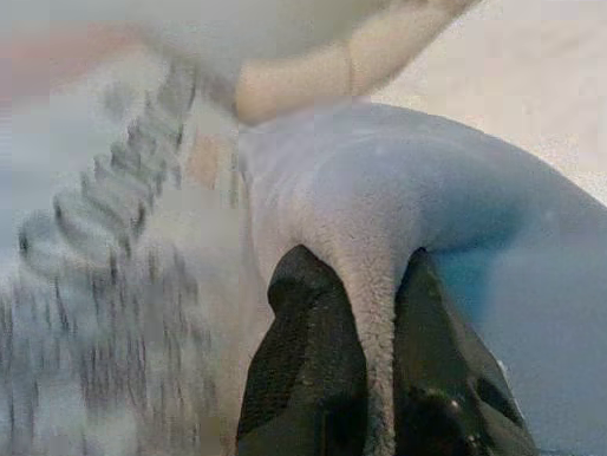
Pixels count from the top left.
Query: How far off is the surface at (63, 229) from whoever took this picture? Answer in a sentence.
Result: The surface at (63, 229) appears at a camera distance of 30.9cm.
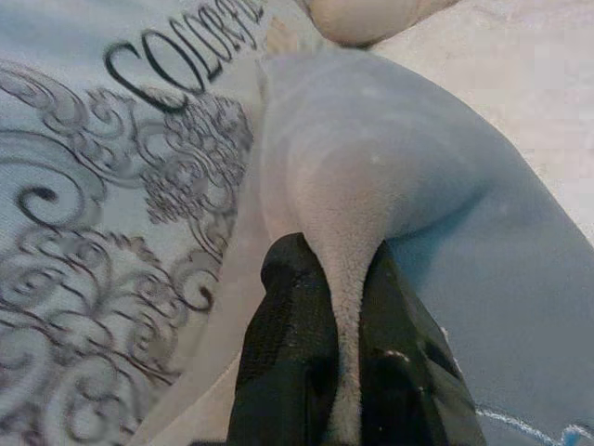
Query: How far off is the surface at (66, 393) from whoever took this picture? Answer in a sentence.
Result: The surface at (66, 393) appears at a camera distance of 11.9cm.
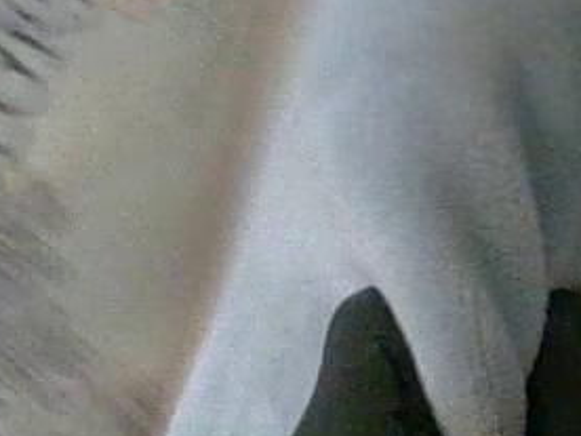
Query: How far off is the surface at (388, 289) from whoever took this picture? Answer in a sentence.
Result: The surface at (388, 289) appears at a camera distance of 7.6cm.
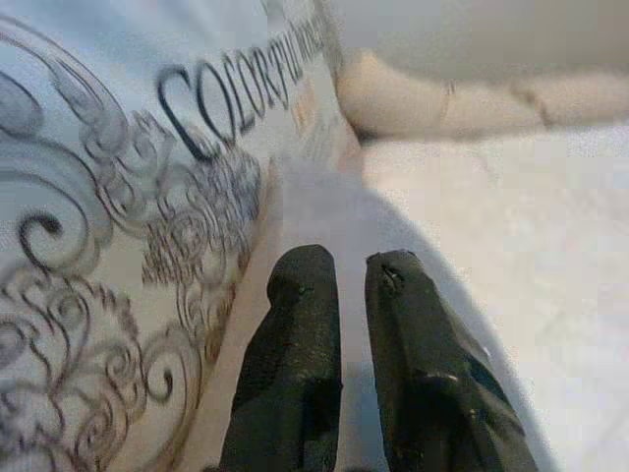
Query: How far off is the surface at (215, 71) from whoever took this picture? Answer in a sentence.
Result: The surface at (215, 71) appears at a camera distance of 28.3cm.
